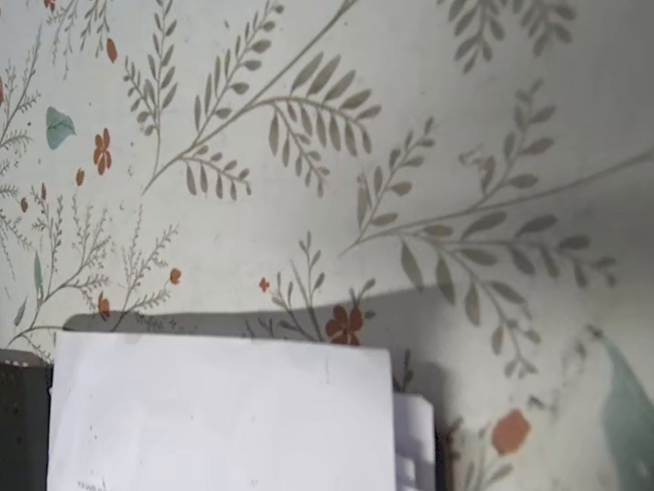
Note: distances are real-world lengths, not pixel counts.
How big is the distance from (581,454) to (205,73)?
5.78 inches

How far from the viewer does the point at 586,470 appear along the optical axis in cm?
10.9

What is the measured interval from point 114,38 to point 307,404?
15.7cm

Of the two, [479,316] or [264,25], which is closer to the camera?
[479,316]

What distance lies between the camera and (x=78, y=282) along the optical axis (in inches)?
10.12

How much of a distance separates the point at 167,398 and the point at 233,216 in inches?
2.63

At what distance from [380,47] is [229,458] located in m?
0.116

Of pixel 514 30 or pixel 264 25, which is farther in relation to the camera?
pixel 264 25

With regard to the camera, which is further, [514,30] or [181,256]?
[181,256]

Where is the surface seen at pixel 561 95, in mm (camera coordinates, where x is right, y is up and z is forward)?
(43, 25, 115)

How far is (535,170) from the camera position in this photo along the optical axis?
11.7 cm

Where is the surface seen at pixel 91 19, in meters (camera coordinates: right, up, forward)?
(-0.096, 0.084, 0.239)

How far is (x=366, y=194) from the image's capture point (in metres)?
0.145

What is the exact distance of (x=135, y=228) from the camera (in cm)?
22.0

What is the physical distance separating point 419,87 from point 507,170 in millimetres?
28

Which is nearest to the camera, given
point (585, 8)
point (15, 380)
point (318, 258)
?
point (585, 8)

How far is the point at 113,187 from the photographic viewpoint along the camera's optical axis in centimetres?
23.1

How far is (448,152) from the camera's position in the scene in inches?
5.12

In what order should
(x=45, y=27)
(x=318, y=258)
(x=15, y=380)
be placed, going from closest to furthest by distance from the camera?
1. (x=318, y=258)
2. (x=45, y=27)
3. (x=15, y=380)

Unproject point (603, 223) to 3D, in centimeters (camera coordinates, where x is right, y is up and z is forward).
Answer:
(4.9, 0.3, 10.9)

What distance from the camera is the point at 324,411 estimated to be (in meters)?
0.145

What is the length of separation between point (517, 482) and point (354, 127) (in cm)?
8.5

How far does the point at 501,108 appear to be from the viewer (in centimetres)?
12.2
